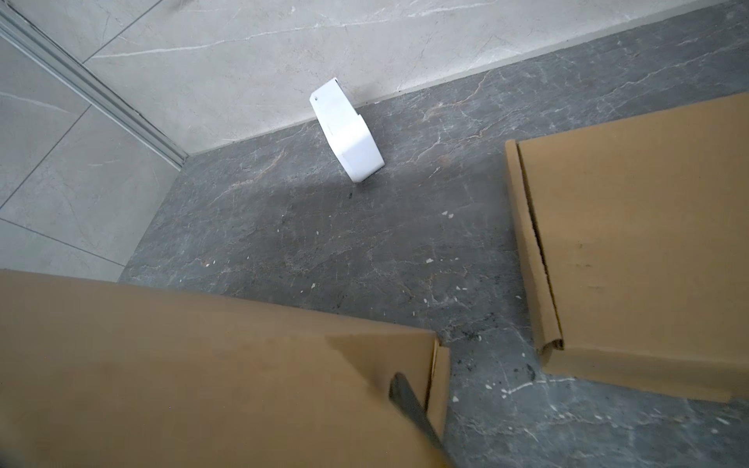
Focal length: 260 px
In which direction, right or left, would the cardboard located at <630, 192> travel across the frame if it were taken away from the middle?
Right

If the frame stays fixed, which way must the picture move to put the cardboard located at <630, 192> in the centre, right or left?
Left

